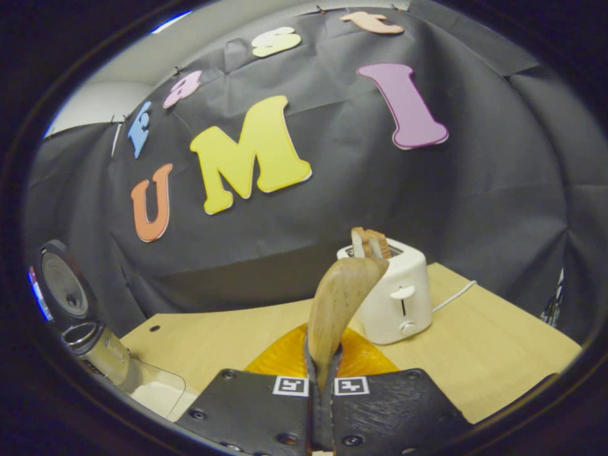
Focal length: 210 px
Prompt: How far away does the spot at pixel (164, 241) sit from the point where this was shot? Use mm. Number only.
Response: 666

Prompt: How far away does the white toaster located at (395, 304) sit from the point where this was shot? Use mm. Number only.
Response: 262

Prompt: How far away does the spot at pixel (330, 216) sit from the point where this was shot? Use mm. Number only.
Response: 503

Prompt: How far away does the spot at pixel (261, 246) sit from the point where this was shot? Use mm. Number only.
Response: 562

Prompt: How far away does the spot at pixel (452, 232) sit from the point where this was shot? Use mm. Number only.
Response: 443

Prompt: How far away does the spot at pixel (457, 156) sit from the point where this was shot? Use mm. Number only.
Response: 391

